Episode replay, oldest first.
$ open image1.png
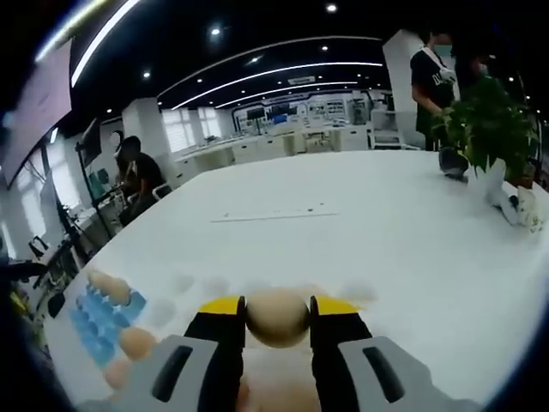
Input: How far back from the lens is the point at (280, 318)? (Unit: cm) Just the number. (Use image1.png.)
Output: 8.8
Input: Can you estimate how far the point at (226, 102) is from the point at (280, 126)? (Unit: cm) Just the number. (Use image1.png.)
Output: 428.4
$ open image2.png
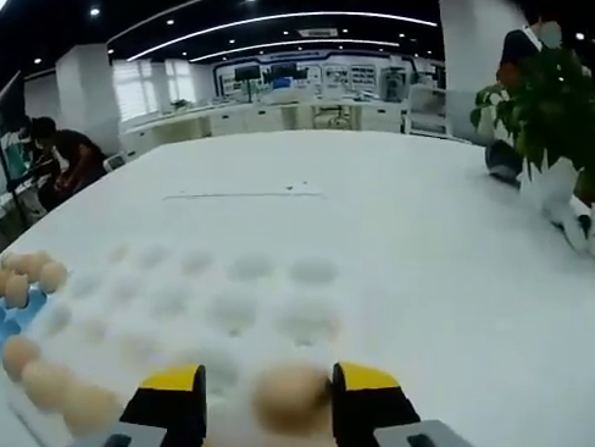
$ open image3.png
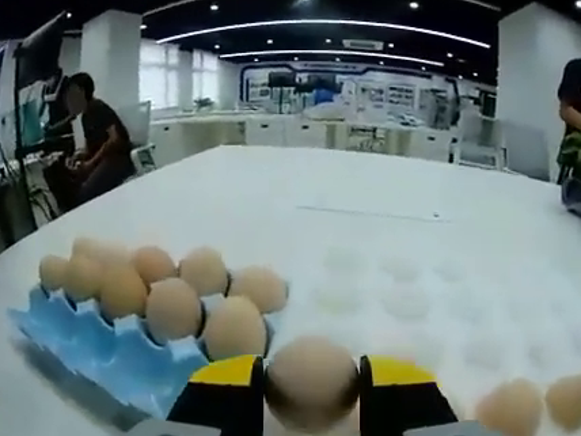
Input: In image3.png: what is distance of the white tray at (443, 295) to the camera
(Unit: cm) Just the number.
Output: 21.5
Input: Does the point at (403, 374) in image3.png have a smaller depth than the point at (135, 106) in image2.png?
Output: Yes
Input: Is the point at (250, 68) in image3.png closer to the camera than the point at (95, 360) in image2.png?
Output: No
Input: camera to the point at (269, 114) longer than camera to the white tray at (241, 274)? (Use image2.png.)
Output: Yes
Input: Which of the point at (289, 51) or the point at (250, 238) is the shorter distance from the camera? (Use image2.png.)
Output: point at (250, 238)
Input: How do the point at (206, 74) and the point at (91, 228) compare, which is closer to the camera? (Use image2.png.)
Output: point at (91, 228)
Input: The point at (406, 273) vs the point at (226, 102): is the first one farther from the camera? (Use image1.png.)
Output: No
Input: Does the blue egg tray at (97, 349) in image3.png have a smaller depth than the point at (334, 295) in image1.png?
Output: Yes
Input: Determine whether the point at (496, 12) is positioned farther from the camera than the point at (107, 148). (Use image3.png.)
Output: Yes
